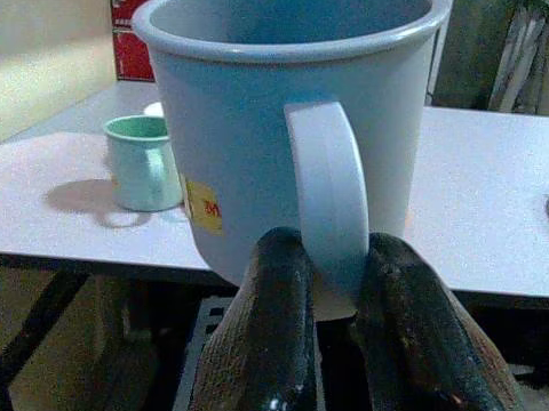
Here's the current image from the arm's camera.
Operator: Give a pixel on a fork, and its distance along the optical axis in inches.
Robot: No fork visible.
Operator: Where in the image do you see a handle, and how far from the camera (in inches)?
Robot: (327, 200), 3 in
